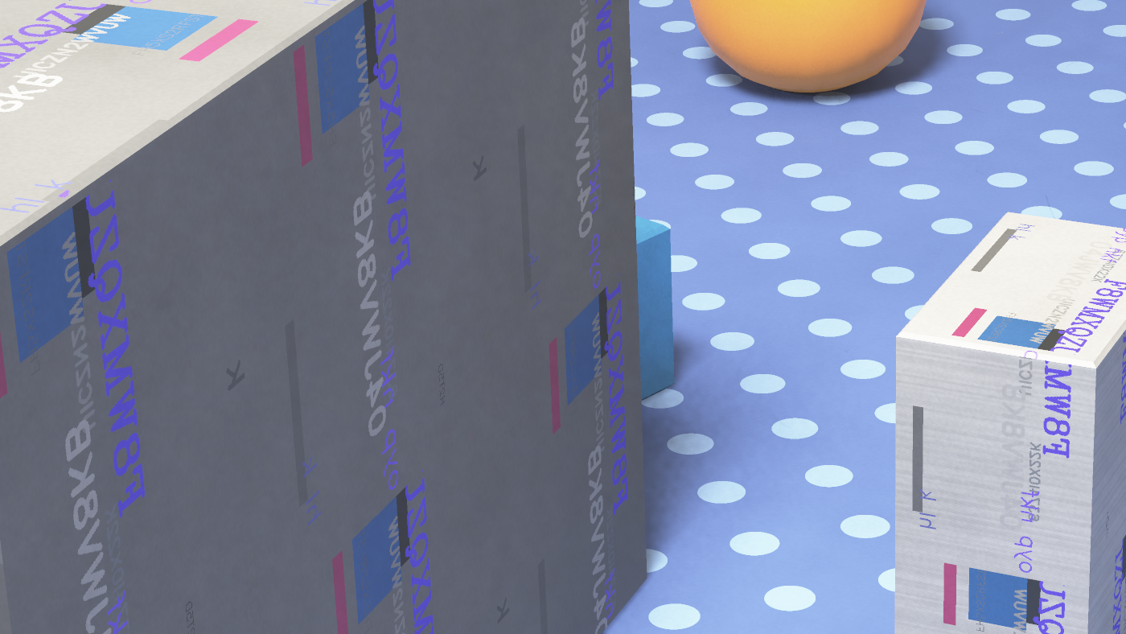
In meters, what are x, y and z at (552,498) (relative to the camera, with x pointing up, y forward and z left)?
(-0.034, 0.616, 0.002)

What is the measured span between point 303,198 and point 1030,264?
0.176m

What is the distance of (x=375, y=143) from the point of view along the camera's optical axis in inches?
20.68

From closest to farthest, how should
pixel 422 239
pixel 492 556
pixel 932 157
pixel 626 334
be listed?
pixel 422 239 < pixel 492 556 < pixel 626 334 < pixel 932 157

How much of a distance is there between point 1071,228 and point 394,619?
16.7 cm

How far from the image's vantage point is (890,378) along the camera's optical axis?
75.2 centimetres

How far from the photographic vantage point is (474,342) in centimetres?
57.2

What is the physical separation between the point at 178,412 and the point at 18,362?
0.046 m

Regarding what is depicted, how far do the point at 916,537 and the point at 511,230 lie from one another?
0.328ft

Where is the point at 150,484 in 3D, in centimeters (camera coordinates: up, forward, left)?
(-2.4, 47.2, 6.0)

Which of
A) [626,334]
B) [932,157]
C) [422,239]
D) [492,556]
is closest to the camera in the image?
[422,239]

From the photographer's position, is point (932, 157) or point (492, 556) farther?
point (932, 157)

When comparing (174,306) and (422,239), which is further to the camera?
(422,239)

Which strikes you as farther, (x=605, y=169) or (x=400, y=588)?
(x=605, y=169)

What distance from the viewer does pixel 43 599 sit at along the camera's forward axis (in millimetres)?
449

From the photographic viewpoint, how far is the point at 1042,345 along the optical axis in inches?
23.26

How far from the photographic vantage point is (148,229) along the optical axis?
462 mm

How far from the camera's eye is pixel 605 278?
625 mm

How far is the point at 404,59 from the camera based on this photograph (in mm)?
531

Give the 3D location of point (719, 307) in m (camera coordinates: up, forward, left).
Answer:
(0.002, 0.791, -0.038)

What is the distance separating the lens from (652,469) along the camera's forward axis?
0.715 meters

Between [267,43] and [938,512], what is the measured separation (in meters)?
0.181

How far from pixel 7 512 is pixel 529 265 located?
0.562 feet
